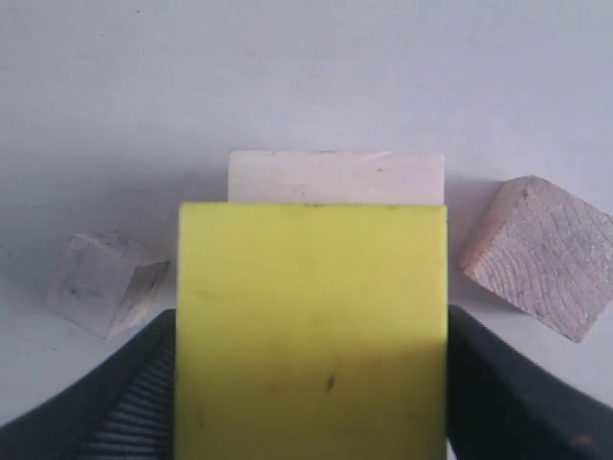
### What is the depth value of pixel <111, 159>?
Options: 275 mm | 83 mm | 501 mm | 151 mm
275 mm

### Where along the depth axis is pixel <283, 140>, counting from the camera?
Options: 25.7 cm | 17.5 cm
25.7 cm

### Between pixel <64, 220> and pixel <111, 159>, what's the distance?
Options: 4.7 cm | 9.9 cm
4.7 cm

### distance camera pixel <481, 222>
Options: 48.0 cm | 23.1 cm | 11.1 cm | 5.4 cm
23.1 cm

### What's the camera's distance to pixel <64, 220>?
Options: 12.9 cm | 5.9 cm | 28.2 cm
28.2 cm

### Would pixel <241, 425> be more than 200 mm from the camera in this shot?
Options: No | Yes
No

